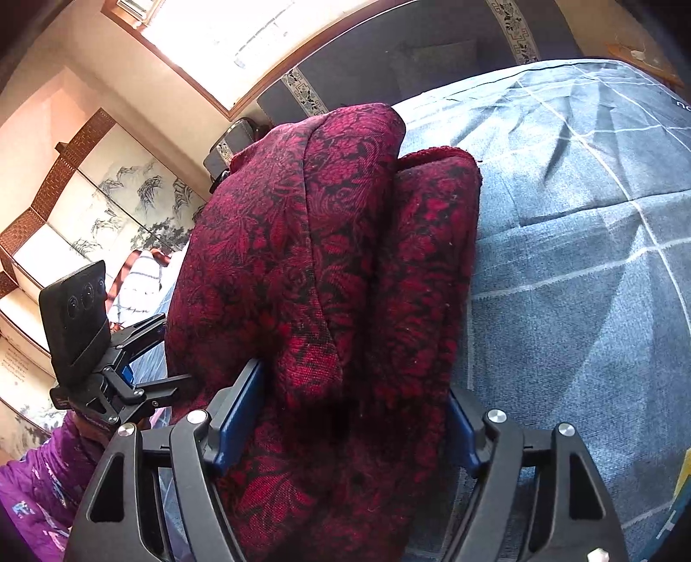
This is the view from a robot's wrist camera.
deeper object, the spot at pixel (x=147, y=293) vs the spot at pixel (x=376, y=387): spot at pixel (x=147, y=293)
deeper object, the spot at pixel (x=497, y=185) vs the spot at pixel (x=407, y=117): spot at pixel (x=407, y=117)
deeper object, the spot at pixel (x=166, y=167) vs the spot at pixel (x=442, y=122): spot at pixel (x=166, y=167)
